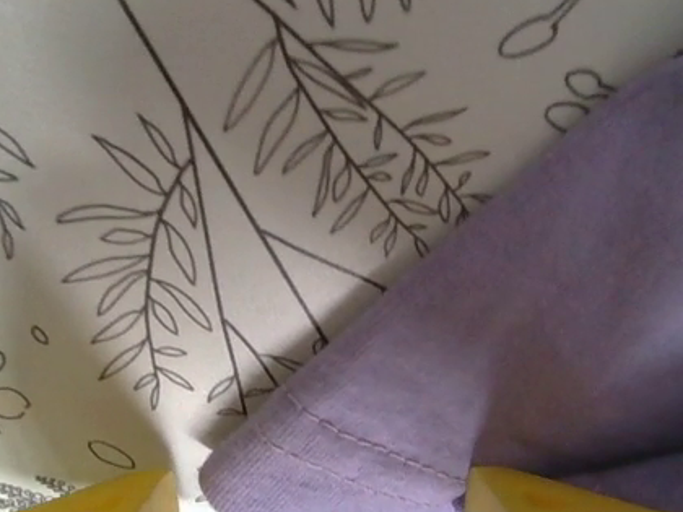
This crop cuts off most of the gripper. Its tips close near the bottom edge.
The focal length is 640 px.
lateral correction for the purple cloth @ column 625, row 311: Right.
